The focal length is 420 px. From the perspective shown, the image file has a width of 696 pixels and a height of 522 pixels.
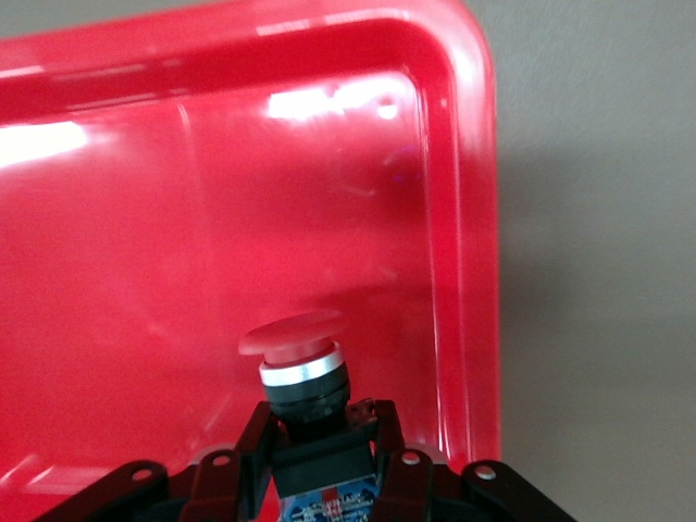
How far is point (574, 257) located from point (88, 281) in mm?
230

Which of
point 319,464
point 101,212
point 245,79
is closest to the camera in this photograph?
point 319,464

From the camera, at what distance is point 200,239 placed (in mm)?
197

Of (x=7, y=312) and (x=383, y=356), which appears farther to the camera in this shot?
(x=7, y=312)

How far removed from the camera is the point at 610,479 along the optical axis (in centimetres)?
20.4

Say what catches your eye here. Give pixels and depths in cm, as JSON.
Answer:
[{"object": "red tray", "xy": [470, 218], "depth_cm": 15.9}, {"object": "red button", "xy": [291, 338], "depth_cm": 14.0}]

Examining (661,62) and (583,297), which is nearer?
(661,62)

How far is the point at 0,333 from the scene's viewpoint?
231 mm

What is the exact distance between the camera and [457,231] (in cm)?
16.6

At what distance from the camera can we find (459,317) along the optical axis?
0.176 meters

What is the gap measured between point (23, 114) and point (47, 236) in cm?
5.7

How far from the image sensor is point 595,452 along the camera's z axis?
201 mm

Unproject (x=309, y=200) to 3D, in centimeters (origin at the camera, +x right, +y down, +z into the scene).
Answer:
(-1.8, -2.8, 18.4)

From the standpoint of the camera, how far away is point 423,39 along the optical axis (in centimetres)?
14.2

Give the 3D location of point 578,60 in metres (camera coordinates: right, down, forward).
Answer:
(0.084, -0.076, 0.154)

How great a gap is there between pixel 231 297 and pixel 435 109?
125 millimetres

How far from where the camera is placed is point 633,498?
0.673ft
